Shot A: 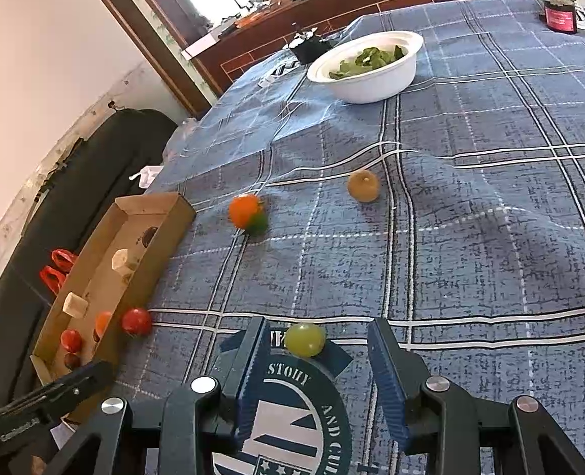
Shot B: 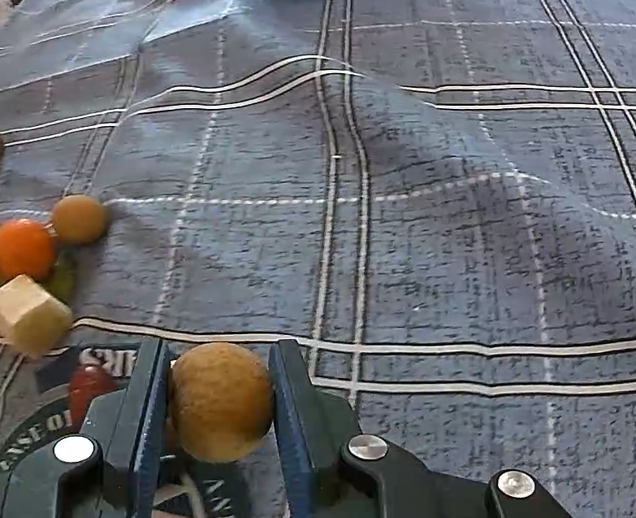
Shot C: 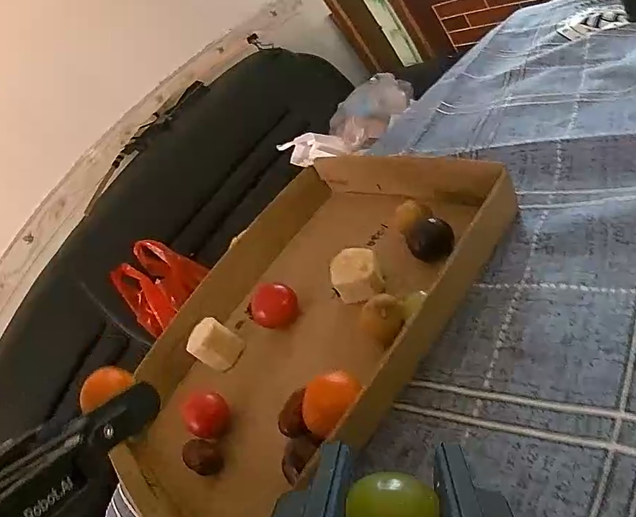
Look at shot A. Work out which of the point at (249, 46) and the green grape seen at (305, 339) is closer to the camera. The green grape seen at (305, 339).
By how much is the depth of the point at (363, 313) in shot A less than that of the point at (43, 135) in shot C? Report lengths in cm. 93.9cm.
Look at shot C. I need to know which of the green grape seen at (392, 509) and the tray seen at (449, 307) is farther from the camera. The tray.
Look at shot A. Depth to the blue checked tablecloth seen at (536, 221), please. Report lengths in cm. About 14.3cm.
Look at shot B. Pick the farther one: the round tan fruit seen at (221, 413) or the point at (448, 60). The point at (448, 60).
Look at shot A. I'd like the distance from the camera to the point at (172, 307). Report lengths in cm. About 29.3cm.
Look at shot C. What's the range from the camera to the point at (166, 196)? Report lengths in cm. About 115.3cm.
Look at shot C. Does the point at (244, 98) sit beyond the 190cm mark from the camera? No.
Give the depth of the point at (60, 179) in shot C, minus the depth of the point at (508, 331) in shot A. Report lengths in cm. 103.4cm.
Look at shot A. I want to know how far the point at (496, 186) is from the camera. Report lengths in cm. About 19.4cm.
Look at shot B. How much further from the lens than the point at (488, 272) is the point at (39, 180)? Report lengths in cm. About 8.6cm.
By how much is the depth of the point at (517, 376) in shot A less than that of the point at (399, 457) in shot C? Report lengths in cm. 8.0cm.
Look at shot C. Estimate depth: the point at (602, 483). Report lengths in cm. About 13.0cm.
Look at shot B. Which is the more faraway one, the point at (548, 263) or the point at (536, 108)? The point at (536, 108).
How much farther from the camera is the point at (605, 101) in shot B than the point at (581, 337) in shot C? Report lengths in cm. 4.7cm.
